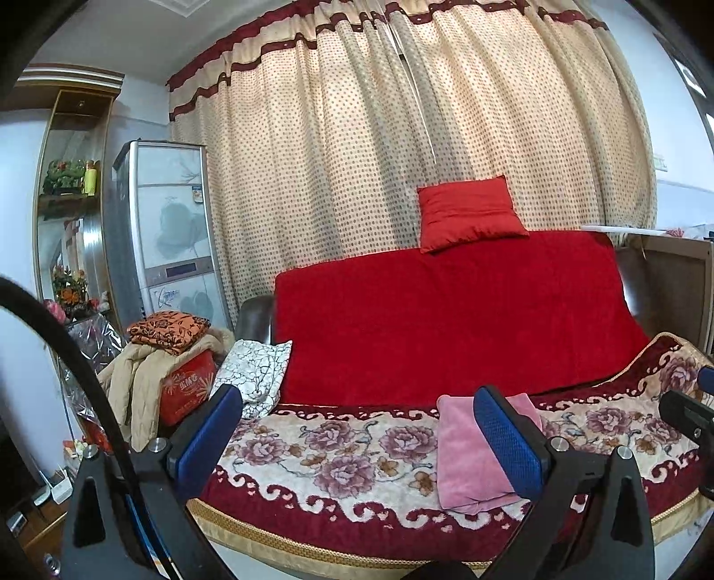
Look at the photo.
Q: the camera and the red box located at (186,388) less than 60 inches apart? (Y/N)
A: Y
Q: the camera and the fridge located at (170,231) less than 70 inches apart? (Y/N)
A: Y
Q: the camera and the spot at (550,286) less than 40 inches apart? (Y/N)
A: Y
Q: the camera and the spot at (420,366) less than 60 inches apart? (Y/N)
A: Y
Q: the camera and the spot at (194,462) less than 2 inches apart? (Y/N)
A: N
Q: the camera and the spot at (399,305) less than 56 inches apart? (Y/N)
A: Y
